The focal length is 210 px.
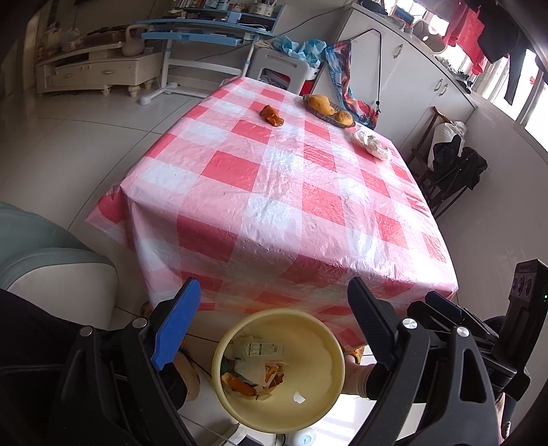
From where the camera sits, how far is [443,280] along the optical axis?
0.23 meters

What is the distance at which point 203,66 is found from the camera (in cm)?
104.7

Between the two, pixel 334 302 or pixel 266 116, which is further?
pixel 266 116

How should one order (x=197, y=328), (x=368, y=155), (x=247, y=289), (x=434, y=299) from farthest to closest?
(x=197, y=328)
(x=368, y=155)
(x=247, y=289)
(x=434, y=299)

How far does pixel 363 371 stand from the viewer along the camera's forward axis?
13.80 inches

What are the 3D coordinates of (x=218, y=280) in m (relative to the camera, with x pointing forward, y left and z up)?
(0.256, 0.069, -0.073)

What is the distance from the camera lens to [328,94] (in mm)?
1118

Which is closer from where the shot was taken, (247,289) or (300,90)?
(247,289)

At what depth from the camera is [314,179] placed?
0.27 meters

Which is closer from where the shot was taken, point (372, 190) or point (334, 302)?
point (334, 302)

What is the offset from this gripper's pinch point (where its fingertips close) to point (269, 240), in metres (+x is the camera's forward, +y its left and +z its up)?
(0.055, 0.003, 0.019)

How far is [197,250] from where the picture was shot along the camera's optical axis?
20.2 cm

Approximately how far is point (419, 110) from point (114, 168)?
1.82 metres

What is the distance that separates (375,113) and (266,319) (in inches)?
53.38

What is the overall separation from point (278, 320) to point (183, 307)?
309mm

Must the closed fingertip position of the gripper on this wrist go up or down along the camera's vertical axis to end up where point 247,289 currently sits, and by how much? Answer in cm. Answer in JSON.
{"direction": "down", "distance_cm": 5.1}

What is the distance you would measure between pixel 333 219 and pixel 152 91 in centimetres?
161.6

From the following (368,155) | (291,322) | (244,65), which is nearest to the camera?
(291,322)

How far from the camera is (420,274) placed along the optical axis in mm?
225

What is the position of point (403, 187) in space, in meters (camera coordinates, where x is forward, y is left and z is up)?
(0.370, -0.269, 0.072)

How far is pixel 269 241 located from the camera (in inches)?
7.29

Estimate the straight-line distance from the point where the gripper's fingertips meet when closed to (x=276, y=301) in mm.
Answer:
185

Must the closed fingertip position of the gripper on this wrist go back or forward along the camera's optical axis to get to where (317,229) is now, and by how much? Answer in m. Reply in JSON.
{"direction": "forward", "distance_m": 0.082}

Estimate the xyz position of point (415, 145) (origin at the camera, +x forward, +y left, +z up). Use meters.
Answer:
(1.267, -1.097, 0.593)

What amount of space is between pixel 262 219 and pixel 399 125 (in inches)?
59.58

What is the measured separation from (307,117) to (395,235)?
1.018 feet

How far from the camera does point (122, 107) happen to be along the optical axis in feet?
3.08
